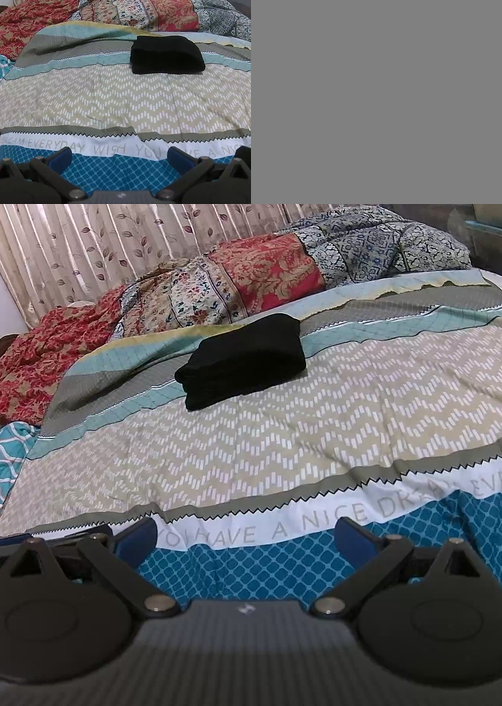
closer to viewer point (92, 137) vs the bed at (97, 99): point (92, 137)
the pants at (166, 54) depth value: 397 mm
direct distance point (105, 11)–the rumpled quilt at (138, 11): 153 mm
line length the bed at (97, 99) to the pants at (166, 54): 223 mm
